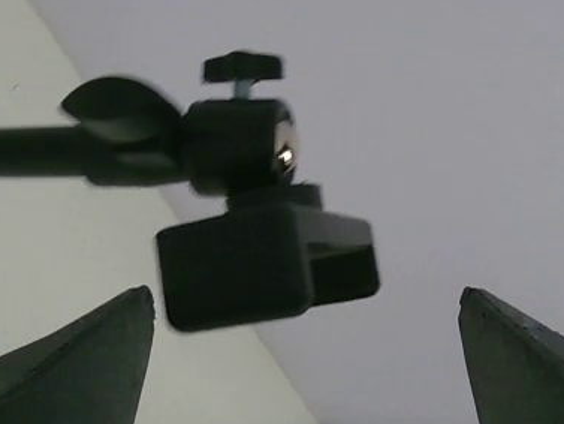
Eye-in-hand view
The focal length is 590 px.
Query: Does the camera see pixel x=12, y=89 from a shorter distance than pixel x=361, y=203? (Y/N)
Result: Y.
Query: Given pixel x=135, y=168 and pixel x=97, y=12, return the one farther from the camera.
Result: Pixel x=97, y=12.
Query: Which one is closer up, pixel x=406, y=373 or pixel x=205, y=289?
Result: Pixel x=205, y=289.
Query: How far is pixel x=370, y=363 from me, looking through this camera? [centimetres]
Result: 71.6 cm.
